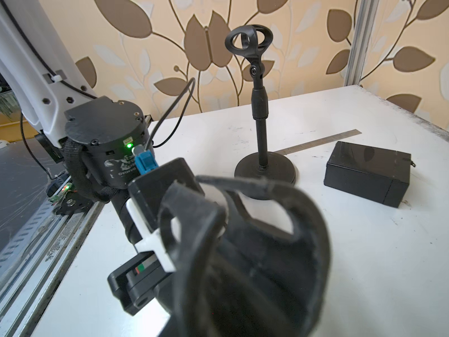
Depth-wise, along the approach, the black box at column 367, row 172 lies in front of the fingers by 17.5 cm.
I need to move sideways to line up with the complete microphone stand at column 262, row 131, and the move is 5.5 cm to the right.
The lateral move that lines the hand up with the steel ruler is 19.4 cm to the right.
Ignoring sideways offset, the steel ruler is ahead of the fingertips along the tool axis by 32.8 cm.
